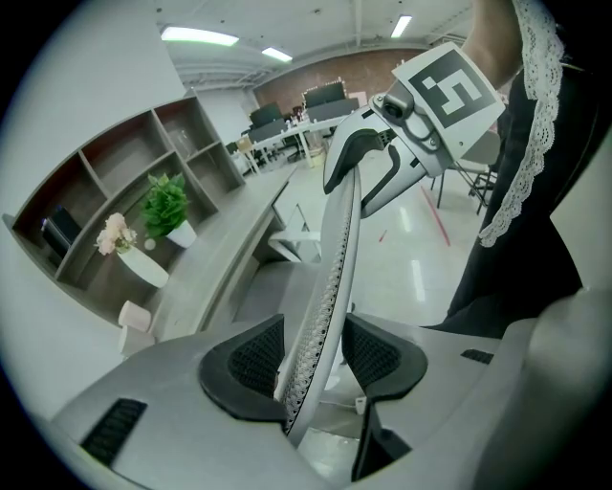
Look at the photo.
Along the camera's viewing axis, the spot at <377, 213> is 50.3 in out.
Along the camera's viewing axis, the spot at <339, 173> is 6.4 in out.
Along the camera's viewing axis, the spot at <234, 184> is 30.1 in out.
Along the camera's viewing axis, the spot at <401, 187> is 5.1 in out.
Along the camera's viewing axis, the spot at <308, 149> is 90.2 in out.
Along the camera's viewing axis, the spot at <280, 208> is 24.0 in out.
